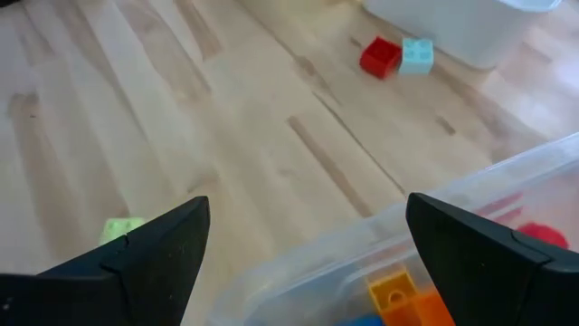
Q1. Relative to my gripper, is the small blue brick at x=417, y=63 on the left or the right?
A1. Right

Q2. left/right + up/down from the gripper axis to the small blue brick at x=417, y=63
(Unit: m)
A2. 0.124 m right, 0.044 m up

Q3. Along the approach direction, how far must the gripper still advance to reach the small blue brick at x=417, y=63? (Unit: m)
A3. 0.229 m

